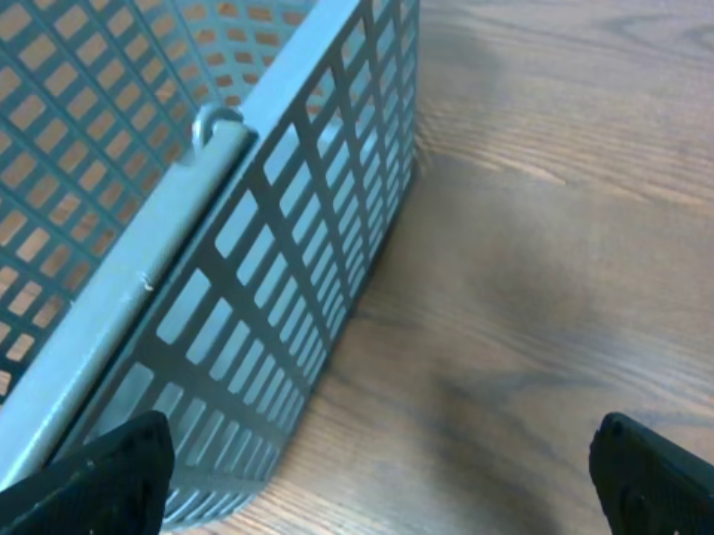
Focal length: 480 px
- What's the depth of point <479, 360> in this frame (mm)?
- I'd say 376 mm.
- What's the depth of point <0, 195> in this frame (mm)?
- I'd say 347 mm.
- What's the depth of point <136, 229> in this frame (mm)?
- I'd say 128 mm.
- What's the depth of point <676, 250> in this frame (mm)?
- I'd say 394 mm.
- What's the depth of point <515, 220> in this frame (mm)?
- I'd say 434 mm.
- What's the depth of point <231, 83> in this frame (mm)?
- I'd say 485 mm.
